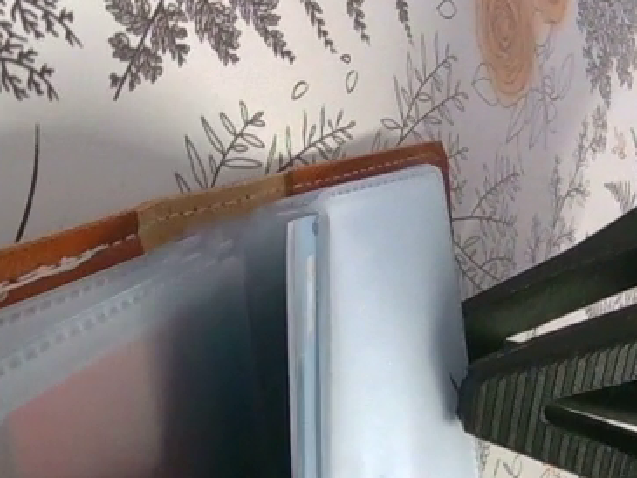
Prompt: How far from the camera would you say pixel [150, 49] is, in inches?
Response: 4.1 in.

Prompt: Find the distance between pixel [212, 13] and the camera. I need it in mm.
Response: Maybe 115 mm.

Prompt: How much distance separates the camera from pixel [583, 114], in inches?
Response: Close to 10.3 in.

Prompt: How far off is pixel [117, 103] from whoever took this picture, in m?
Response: Close to 0.100 m.

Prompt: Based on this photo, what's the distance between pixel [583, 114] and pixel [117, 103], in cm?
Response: approx 20.1 cm

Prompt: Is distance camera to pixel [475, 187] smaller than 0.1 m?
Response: no

